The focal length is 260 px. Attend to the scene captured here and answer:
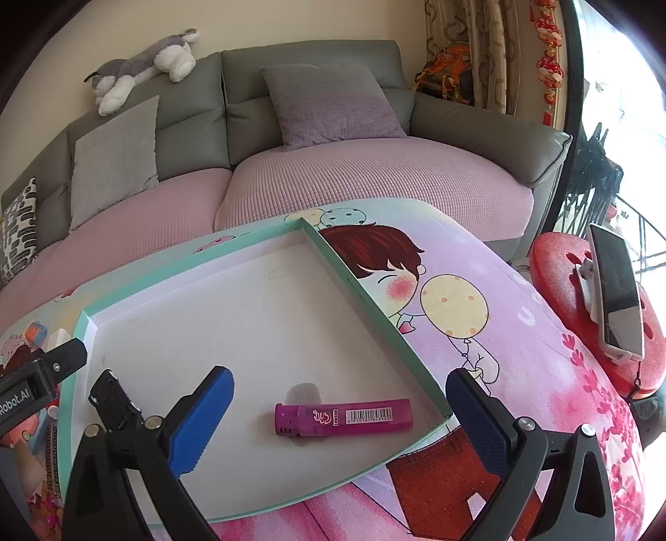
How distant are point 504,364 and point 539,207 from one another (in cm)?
75.2

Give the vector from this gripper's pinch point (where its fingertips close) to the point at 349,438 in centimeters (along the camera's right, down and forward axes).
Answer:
(0.6, 4.9, 0.5)

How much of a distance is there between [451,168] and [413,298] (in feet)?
1.525

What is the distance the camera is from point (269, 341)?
0.616ft

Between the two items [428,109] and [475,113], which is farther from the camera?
[428,109]

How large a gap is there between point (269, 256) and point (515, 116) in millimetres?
1135

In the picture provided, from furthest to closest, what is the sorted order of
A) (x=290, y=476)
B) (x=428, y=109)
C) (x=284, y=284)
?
(x=428, y=109)
(x=284, y=284)
(x=290, y=476)

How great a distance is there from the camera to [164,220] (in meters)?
0.409

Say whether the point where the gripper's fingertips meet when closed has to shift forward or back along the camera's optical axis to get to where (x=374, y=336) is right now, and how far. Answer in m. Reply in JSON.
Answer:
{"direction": "forward", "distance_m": 0.054}

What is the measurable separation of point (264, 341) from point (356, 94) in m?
0.829

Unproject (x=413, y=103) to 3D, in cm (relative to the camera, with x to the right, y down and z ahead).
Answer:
(32.0, -80.4, 83.0)

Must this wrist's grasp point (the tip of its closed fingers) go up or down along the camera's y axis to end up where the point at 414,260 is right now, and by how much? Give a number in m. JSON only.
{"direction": "up", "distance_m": 0.068}

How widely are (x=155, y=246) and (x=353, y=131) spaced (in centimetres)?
63.7

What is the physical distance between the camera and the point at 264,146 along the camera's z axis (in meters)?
0.742

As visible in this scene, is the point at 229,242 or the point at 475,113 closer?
the point at 229,242

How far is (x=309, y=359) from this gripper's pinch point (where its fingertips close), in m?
0.051

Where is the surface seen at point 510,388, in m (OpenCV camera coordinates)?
(0.119, 0.065, 0.138)

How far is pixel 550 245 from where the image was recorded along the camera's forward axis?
0.891ft

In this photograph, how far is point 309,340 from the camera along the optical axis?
18.7 cm

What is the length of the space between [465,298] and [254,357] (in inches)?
6.94

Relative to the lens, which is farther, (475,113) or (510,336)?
(475,113)

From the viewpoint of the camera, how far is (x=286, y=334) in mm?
191

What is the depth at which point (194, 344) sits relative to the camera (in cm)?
18.8

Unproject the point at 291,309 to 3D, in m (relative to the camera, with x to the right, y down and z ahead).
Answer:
(-0.038, 0.013, 0.210)

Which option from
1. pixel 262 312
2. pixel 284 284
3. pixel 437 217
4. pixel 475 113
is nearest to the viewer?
pixel 262 312

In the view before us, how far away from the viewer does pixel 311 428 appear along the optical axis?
0.131 metres

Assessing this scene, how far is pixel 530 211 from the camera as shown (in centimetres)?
55.4
